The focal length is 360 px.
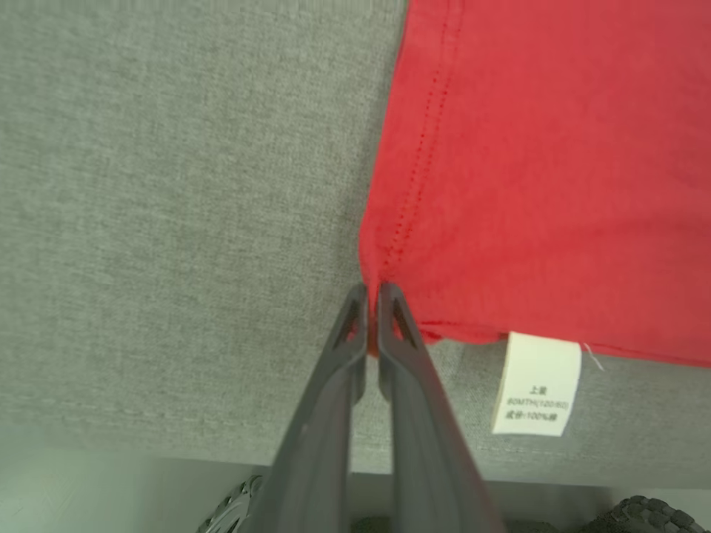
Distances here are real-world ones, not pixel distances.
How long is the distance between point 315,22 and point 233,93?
0.110 ft

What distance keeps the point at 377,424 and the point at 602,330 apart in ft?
0.295

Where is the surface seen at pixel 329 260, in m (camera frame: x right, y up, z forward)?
(-0.008, 0.002, 0.113)

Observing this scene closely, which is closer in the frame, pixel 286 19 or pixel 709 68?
pixel 286 19

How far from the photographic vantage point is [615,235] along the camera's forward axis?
12.8 cm

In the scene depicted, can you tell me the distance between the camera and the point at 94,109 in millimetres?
98

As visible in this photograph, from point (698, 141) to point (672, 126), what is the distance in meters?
0.014

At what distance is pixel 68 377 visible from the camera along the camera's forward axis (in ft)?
0.339

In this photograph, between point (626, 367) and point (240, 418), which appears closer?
point (240, 418)

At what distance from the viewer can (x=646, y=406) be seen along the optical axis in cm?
14.8

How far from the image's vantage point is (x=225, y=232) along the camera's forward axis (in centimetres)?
10.6

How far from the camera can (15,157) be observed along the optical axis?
9.5 cm

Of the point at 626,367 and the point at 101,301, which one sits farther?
the point at 626,367

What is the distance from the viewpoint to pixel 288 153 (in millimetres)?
108

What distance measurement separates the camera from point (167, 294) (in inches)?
4.13

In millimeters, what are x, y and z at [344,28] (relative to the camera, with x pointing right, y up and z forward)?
(-4, 74, 109)

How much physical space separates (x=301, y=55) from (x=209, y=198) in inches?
2.00

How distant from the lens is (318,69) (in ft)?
0.353

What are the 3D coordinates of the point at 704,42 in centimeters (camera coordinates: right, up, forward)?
(14.1, 9.1, 13.1)

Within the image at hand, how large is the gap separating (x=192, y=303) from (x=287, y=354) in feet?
0.105

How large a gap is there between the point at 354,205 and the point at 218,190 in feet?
0.131
